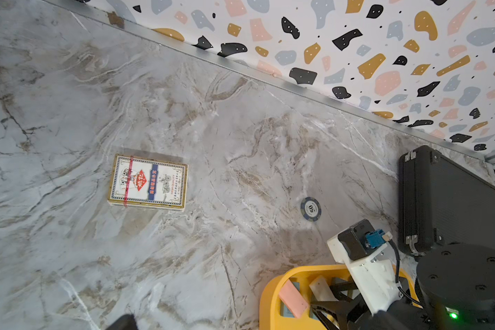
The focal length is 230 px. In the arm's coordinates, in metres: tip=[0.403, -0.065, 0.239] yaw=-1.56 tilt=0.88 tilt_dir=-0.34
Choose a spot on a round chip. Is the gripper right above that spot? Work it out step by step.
Round chip: at (310, 206)
Going straight down, the gripper lands at: (185, 296)
Gap right in the image ≈ 0.192 m
Gap up in the image ≈ 0.125 m
Image right, in the arm's axes = (cos(yaw), sin(yaw)) = (cos(-1.56), sin(-1.56)) = (0.011, -1.000)
Image up, in the arm's axes = (-sin(yaw), cos(yaw)) = (1.000, 0.011)
Move = gap right * image right + gap up * image up = 0.192 * (0.011, -1.000) + 0.125 * (1.000, 0.011) = (0.127, -0.191) m
New position = tip + move = (0.403, -0.065) + (0.127, -0.191) = (0.530, -0.256) m
Distance to move = sqrt(0.127^2 + (-0.191)^2) = 0.229 m
Lined up (within 0.02 m)? 0.229 >= 0.02, so no
